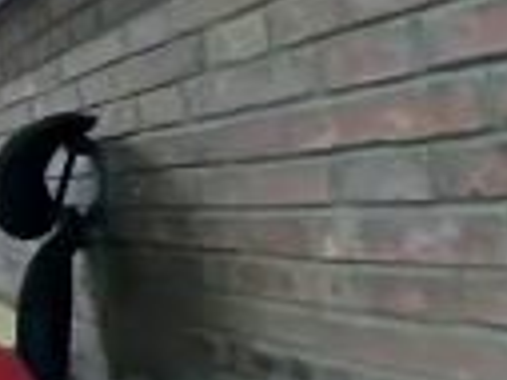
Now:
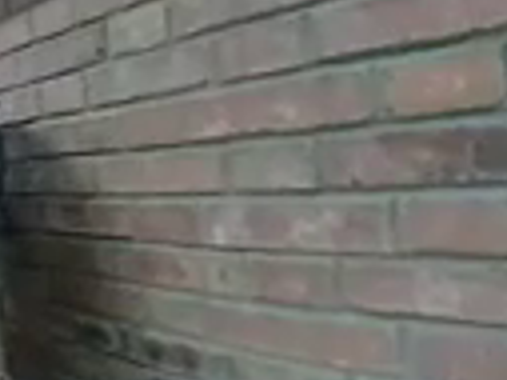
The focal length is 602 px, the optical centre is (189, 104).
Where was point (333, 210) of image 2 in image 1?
[451, 220]
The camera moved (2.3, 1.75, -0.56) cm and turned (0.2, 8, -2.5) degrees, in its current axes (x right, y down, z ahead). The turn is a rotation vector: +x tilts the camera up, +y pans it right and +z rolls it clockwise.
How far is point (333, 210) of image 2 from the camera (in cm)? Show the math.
Match in image 1: (451, 220)
Lens distortion: too large to triangulate
Estimated depth ≈ 54.5 cm
